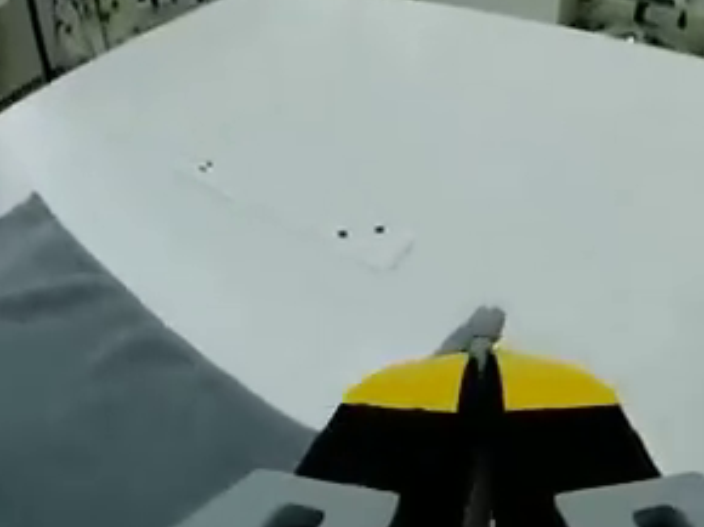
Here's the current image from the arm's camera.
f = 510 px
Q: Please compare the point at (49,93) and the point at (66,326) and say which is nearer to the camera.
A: The point at (66,326).
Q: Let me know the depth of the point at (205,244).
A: Looks like 49.2 centimeters.
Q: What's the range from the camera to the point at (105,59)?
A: Roughly 84.0 centimeters from the viewpoint.
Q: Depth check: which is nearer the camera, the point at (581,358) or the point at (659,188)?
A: Closer: the point at (581,358)
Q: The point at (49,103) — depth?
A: Close to 73.8 centimeters.
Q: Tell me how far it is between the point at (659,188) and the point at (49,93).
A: ~94.1 centimeters
